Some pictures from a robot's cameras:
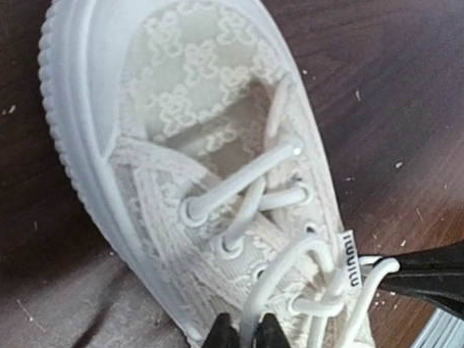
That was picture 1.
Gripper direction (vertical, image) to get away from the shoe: down.
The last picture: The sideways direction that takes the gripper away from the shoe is right.
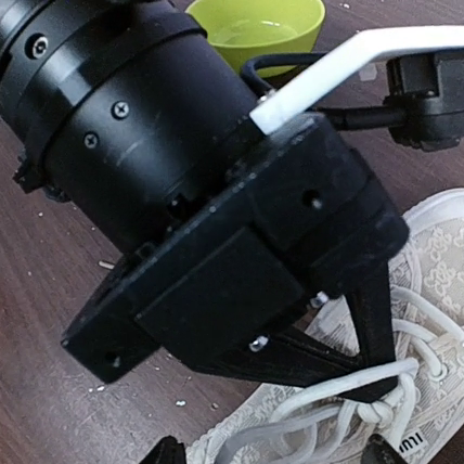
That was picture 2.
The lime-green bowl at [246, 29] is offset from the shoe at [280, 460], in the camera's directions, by 2 cm left, 28 cm up and 16 cm forward.
